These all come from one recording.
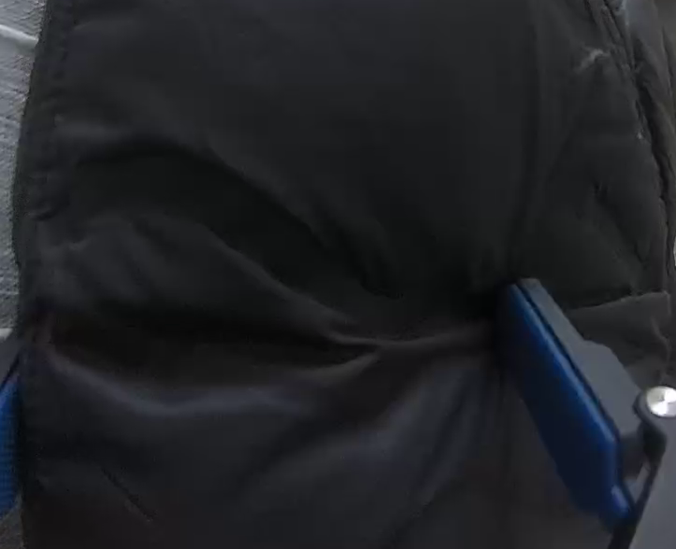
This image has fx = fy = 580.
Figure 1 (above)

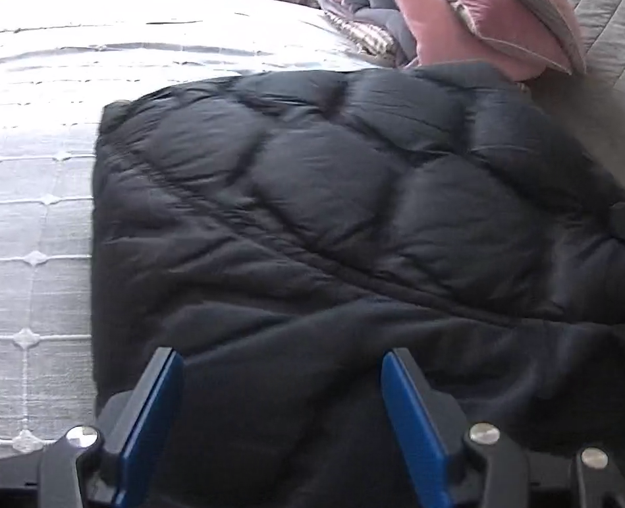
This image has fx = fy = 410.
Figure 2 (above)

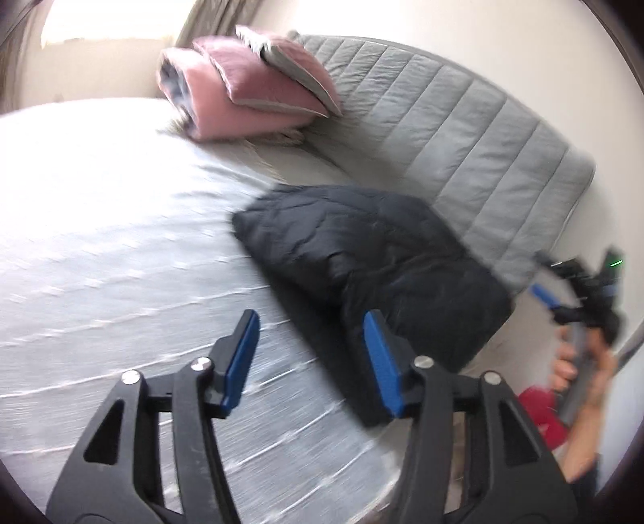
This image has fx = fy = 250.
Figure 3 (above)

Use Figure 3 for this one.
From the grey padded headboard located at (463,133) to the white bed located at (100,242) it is 38.8 inches.
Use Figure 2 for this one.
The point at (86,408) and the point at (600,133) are 49.2 inches apart.
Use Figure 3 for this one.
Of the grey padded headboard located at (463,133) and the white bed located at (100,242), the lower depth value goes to the white bed.
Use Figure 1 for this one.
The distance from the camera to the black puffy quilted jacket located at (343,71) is 3.3 inches.
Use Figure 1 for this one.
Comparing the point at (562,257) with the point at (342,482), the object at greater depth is the point at (562,257).
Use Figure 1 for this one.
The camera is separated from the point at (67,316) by 3.4 inches.
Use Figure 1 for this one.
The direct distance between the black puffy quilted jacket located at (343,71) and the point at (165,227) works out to 1.4 inches.
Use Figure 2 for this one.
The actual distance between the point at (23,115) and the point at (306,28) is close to 33.8 inches.
